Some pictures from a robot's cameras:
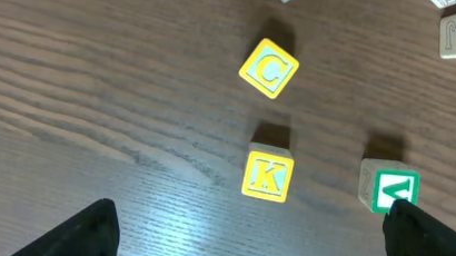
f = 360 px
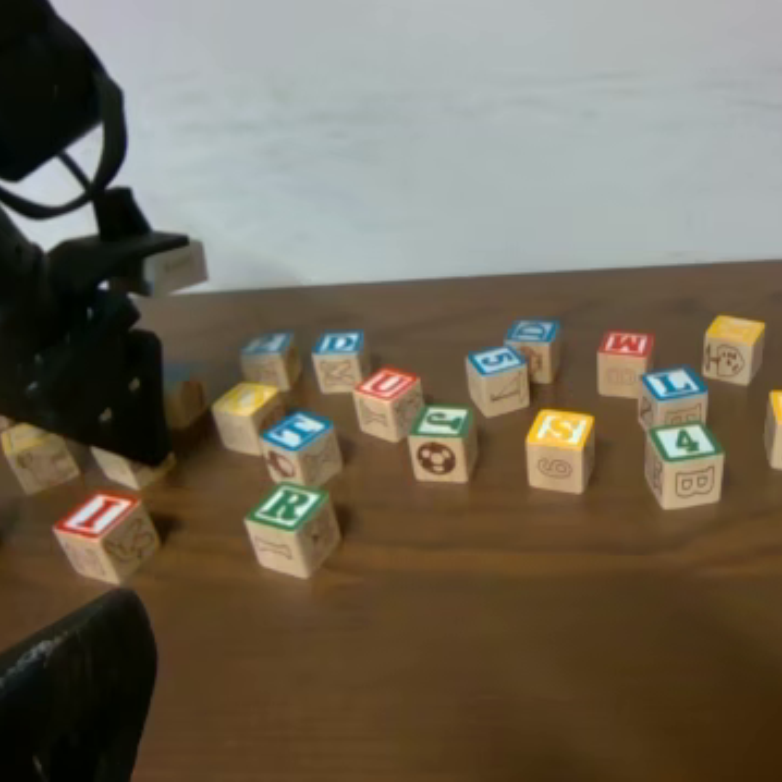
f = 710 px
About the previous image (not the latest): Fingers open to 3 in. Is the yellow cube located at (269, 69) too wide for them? no
